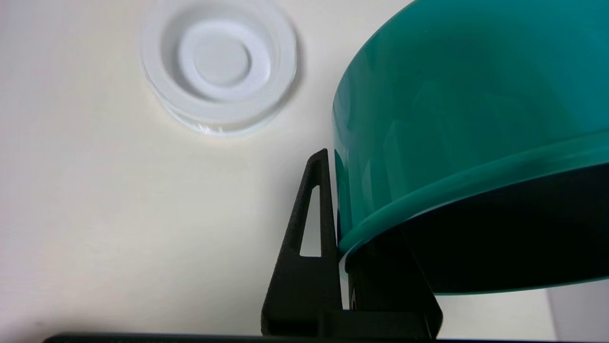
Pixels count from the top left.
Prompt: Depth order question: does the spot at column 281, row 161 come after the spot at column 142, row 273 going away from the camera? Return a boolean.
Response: true

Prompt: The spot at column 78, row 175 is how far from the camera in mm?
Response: 212

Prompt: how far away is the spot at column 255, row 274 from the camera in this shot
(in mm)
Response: 226

